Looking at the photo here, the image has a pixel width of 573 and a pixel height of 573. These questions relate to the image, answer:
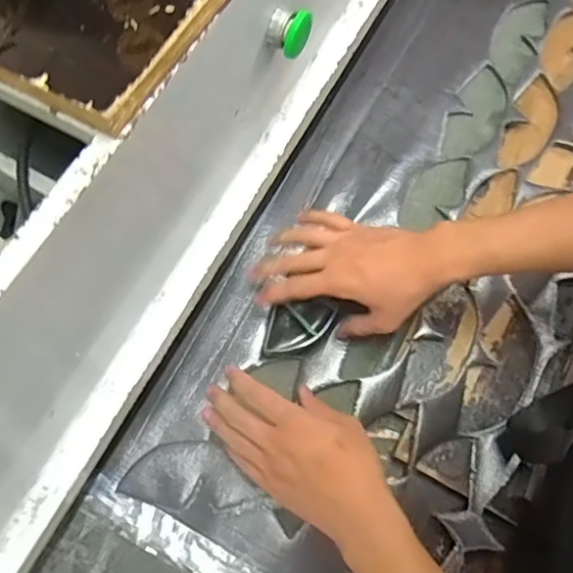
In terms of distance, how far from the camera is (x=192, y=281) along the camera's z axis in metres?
0.504

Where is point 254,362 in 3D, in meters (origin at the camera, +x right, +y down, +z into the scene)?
(-0.031, 0.072, 0.557)

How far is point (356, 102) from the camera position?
650 mm

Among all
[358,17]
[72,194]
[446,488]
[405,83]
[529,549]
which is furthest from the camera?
[405,83]

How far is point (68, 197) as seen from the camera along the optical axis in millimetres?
304

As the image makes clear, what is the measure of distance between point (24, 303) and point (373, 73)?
45.5 cm

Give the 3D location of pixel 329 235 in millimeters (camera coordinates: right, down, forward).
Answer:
(40, -48, 524)

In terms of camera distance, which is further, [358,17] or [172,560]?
[358,17]

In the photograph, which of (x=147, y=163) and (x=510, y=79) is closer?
(x=147, y=163)

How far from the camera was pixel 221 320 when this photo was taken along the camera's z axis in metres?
0.572

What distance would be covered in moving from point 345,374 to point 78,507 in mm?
267

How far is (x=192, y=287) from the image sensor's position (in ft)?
1.652

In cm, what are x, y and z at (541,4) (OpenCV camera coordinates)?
(32.9, -36.4, 69.9)

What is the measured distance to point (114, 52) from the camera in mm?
316

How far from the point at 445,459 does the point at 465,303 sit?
15.4cm

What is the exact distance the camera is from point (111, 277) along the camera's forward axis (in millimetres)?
567

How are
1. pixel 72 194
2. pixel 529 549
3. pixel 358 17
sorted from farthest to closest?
pixel 358 17
pixel 529 549
pixel 72 194

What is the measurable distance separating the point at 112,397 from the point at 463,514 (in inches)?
12.69

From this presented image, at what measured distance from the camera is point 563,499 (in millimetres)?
433

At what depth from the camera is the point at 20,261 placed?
0.964ft

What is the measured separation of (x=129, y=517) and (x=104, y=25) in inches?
16.08

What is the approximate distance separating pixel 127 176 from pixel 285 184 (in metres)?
0.175

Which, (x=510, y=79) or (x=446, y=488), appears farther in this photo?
(x=510, y=79)
